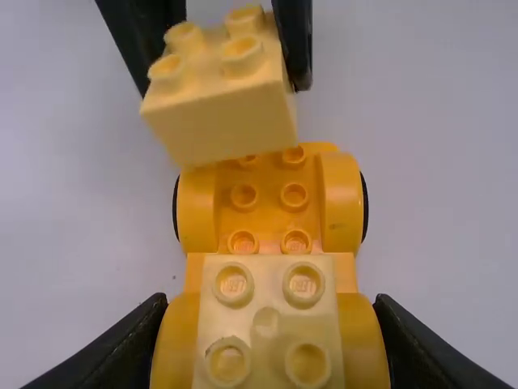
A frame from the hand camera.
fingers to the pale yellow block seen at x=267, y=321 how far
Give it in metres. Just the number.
0.026
